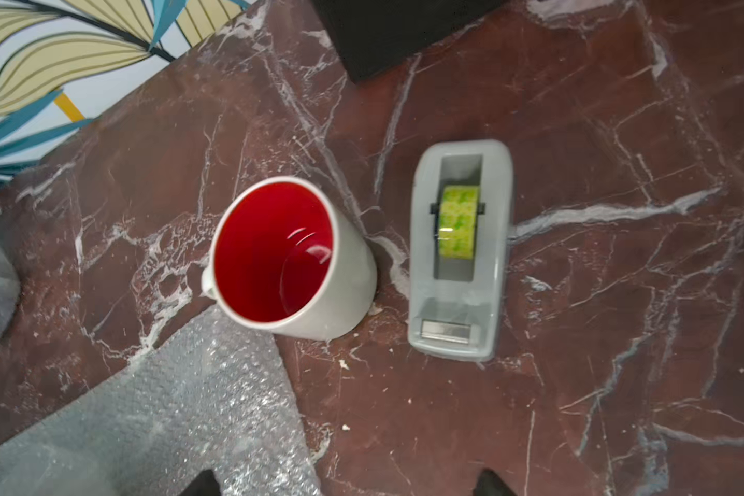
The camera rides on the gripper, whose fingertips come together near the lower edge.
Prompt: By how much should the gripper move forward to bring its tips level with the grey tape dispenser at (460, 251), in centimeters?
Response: approximately 11.6 centimeters

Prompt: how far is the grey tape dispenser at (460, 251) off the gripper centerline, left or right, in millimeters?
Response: 62 millimeters right

